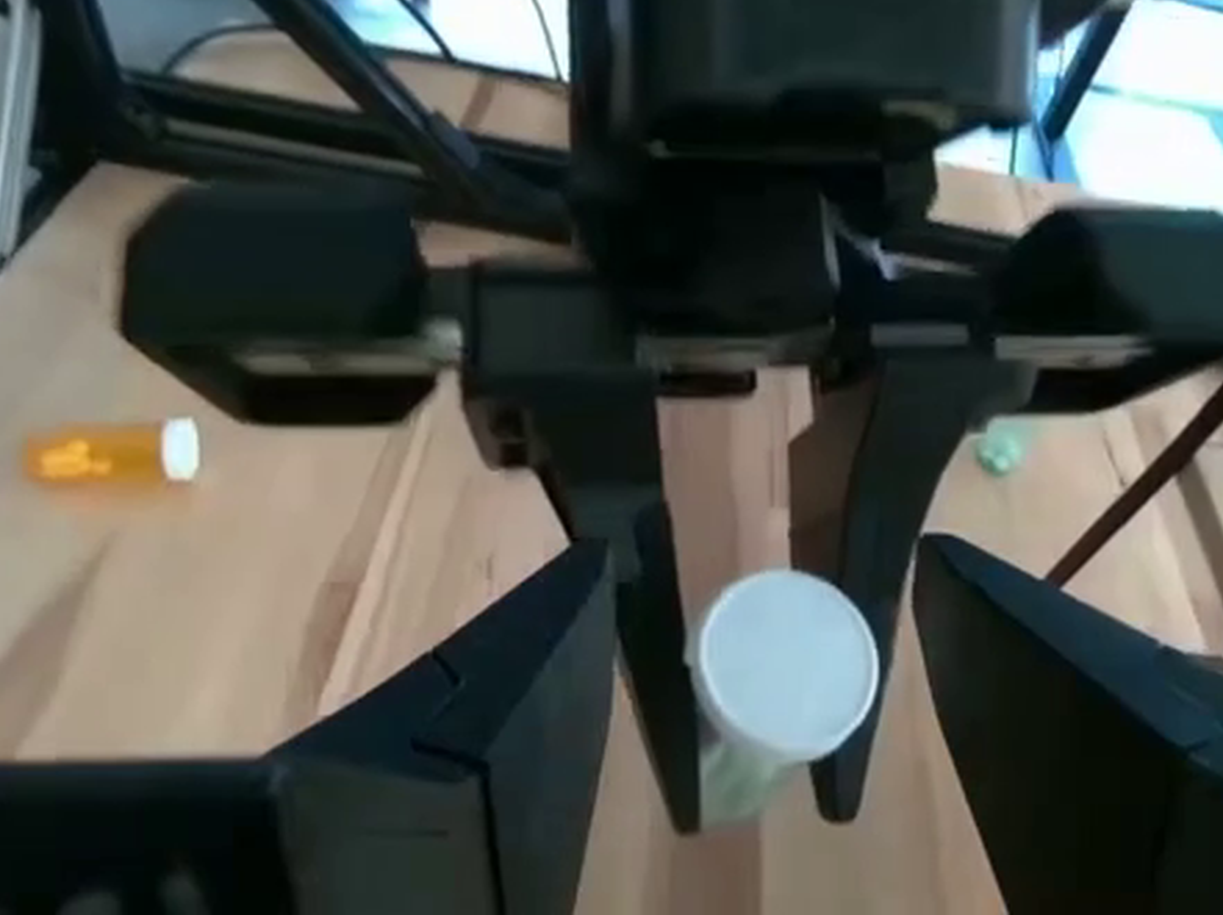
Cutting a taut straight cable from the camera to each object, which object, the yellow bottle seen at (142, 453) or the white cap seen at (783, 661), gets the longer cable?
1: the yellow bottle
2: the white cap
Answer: 1
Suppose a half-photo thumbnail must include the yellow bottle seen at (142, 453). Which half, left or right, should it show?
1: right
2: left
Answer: 2
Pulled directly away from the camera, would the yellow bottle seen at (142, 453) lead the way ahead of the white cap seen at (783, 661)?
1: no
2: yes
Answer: 2
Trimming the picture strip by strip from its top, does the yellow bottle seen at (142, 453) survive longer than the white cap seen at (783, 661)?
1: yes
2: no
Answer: 2
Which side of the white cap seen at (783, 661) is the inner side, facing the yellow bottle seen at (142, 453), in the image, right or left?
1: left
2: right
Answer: 1
